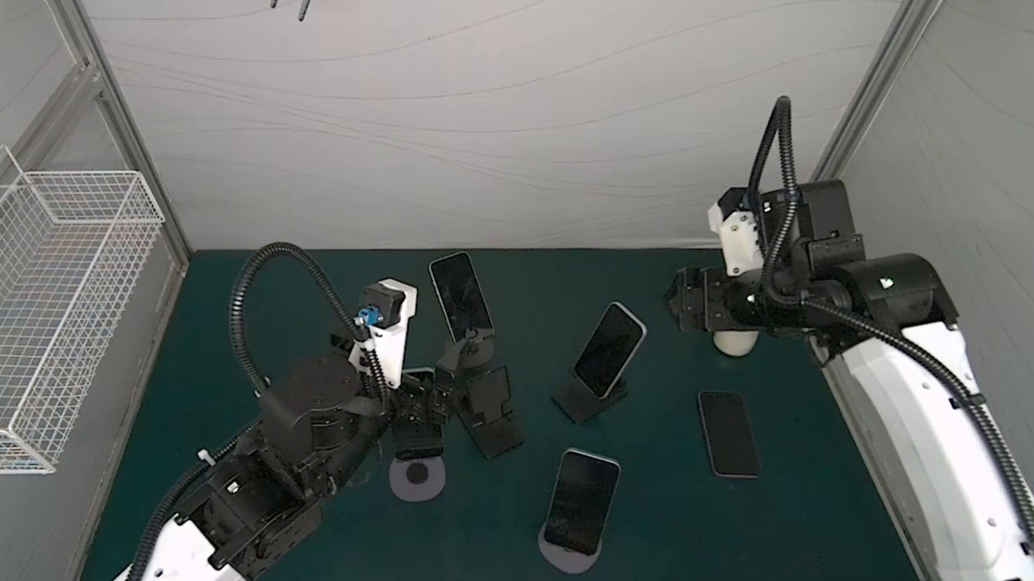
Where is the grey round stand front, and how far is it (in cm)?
(575, 562), 85.4 cm
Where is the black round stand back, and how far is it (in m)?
(473, 356), 1.092 m
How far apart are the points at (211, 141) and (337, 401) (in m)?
0.78
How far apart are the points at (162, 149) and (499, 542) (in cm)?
84.3
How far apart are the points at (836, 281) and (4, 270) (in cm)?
86.2
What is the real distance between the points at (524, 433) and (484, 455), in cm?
7.6
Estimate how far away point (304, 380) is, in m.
0.48
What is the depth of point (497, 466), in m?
0.95
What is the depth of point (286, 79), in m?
0.99
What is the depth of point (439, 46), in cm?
94.5
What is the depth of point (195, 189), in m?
1.16
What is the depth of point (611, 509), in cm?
78.4
